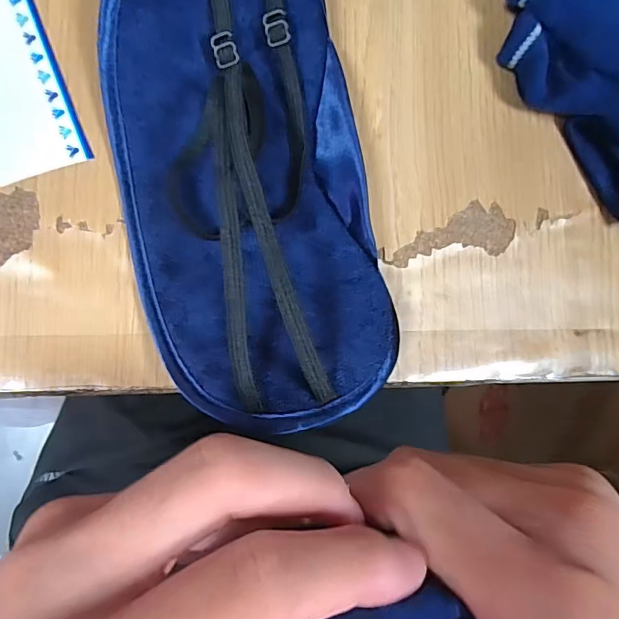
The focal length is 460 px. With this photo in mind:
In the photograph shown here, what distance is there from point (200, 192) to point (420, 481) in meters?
0.121

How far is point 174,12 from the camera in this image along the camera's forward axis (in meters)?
0.158

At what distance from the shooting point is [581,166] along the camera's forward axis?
0.210 metres

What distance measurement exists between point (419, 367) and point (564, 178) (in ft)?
0.350

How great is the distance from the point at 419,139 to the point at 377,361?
0.100 meters

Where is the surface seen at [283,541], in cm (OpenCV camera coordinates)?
(-0.6, 4.8, 9.8)

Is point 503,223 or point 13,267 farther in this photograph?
point 503,223

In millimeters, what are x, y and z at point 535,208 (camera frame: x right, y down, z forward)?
(97, -44, 205)

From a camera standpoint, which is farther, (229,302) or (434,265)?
(434,265)

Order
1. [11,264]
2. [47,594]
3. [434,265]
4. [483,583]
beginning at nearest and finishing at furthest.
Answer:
[47,594] < [483,583] < [11,264] < [434,265]

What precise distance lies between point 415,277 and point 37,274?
14.5 centimetres

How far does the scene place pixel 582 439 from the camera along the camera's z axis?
26.26 inches

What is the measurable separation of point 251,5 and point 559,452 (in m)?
0.714

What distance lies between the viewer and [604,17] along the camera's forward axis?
185 mm

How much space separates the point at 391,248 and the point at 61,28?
15.3cm

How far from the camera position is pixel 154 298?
165 millimetres

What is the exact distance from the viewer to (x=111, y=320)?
0.168 metres

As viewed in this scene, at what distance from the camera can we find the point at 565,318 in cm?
20.8

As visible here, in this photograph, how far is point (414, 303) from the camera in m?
0.193

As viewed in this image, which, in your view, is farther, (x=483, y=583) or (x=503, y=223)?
(x=503, y=223)

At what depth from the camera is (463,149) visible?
200 millimetres

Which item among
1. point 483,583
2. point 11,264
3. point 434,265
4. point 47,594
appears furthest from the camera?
point 434,265

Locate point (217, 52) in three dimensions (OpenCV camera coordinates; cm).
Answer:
(-3.3, -9.2, 16.0)
